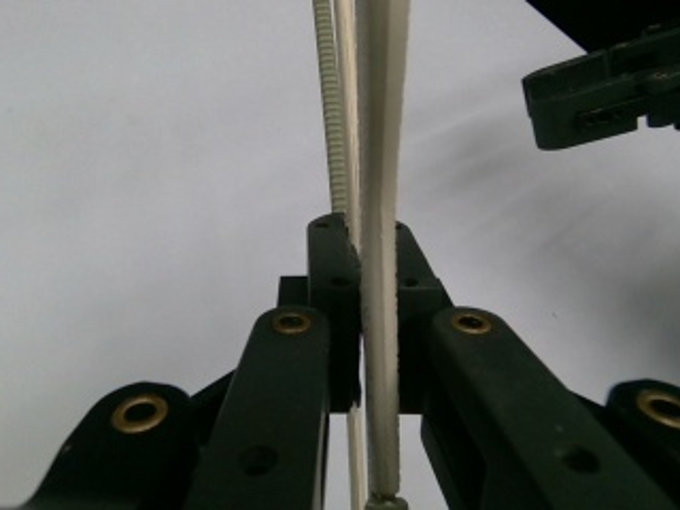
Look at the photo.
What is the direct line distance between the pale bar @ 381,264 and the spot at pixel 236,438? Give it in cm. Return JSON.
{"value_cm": 3.1}
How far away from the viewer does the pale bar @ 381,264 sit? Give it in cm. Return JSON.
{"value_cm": 6.8}
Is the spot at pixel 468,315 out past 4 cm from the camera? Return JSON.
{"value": true}
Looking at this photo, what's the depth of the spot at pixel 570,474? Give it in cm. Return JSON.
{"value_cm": 5.0}
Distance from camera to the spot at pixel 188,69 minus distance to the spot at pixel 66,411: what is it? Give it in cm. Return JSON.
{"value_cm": 11.5}
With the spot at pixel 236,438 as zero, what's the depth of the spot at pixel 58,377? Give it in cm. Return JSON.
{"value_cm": 13.4}
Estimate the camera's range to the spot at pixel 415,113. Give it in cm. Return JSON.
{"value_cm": 33.9}
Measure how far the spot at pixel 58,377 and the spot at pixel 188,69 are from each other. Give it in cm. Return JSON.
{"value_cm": 20.6}
